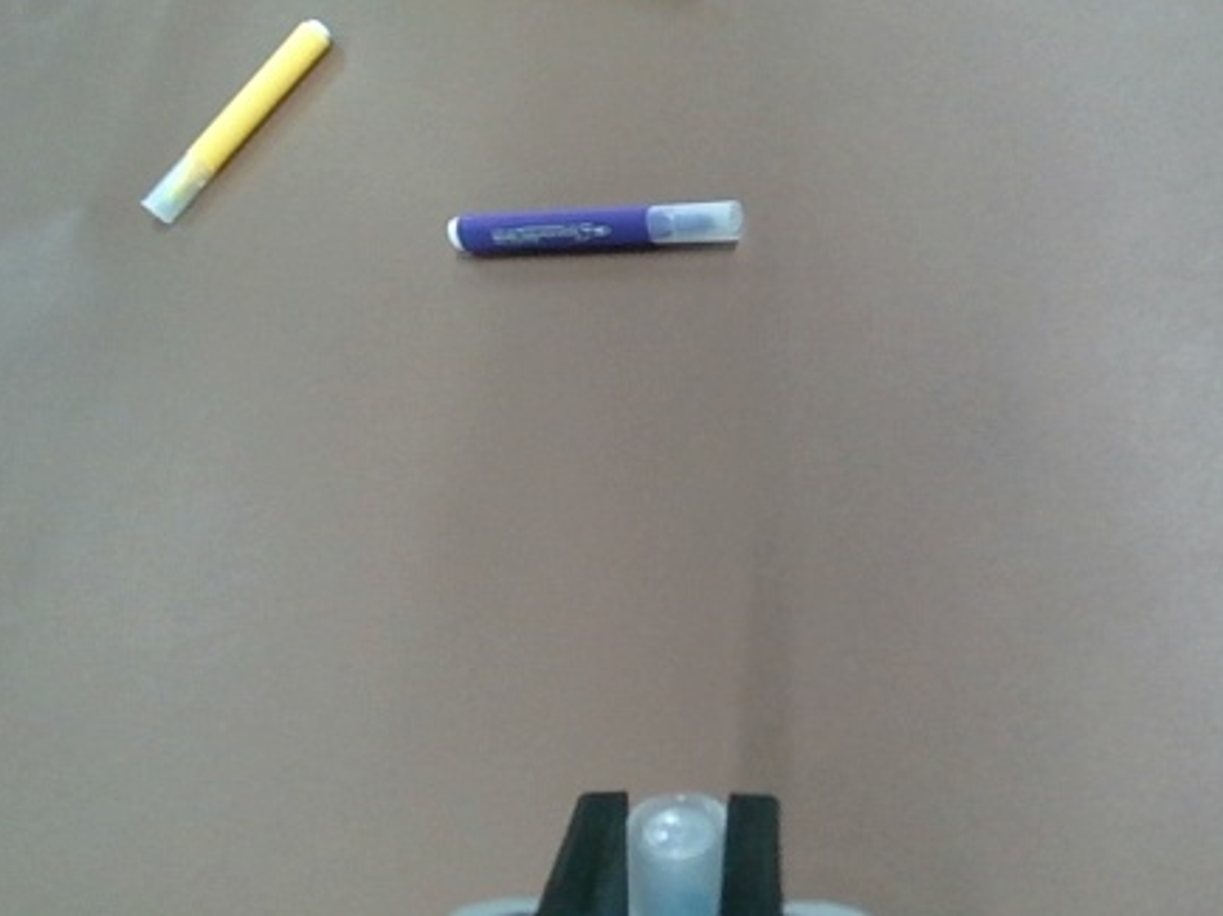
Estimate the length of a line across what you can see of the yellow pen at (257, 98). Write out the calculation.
Real size: about 13.1 cm
Endpoints: (155, 213), (322, 26)
Apparent size = sqrt((322 - 155)^2 + (213 - 26)^2) = 251 px
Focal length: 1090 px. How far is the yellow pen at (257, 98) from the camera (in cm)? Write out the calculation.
Distance = focal length * real size / apparent size = 1090 * 13.1 / 251 = 56.9 cm
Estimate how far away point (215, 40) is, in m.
0.62
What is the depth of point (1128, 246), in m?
0.37
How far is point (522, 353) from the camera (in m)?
0.44
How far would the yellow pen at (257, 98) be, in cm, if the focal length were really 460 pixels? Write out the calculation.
Distance = focal length * real size / apparent size = 460 * 13.1 / 251 = 24.0 cm
